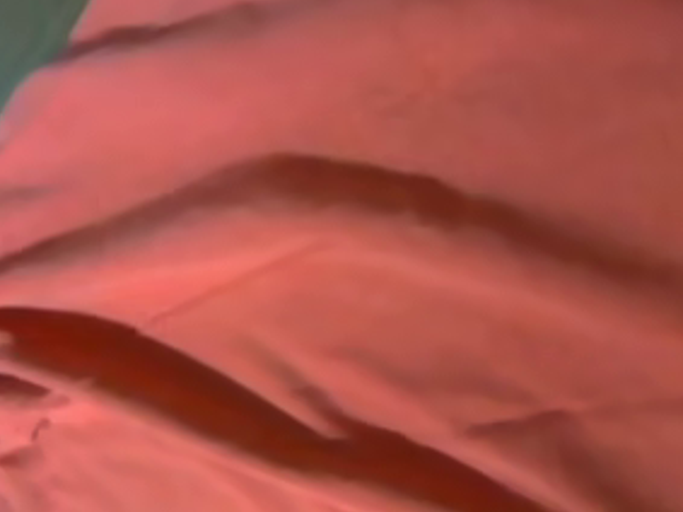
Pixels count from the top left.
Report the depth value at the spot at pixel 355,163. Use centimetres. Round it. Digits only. 23
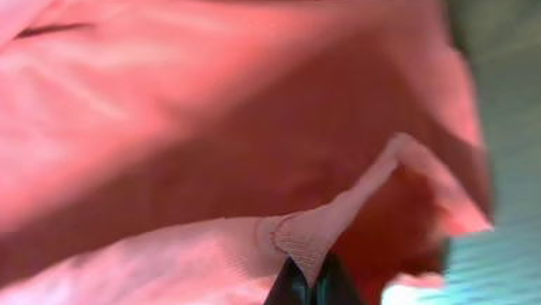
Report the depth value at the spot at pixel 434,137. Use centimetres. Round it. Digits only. 20
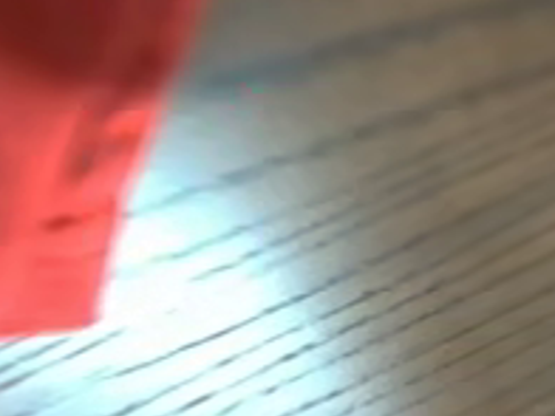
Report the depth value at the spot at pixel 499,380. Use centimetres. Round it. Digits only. 19
